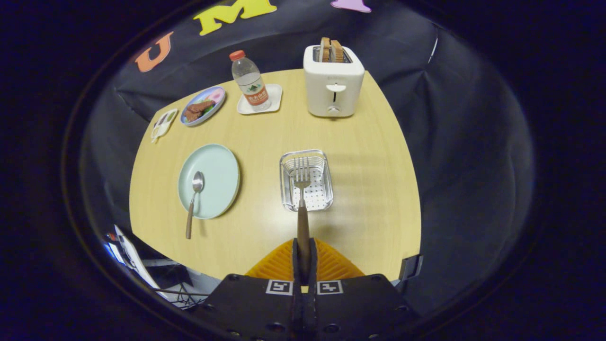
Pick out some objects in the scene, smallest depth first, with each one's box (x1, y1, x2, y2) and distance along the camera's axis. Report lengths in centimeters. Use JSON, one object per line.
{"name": "clear plastic bottle", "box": [230, 50, 271, 111], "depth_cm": 23.7}
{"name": "white toaster", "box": [303, 45, 365, 117], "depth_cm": 25.8}
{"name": "silver metal basket", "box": [280, 150, 333, 212], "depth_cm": 30.5}
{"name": "spoon with wooden handle", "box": [186, 171, 204, 239], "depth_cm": 32.3}
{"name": "light green plate", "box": [178, 144, 240, 219], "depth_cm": 33.7}
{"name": "brown meat", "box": [183, 108, 202, 122], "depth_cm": 37.4}
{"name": "brown meat", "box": [187, 100, 215, 113], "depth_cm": 37.8}
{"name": "white square tray", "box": [237, 84, 283, 115], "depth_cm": 40.8}
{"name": "blue plate", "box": [180, 86, 226, 126], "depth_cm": 41.6}

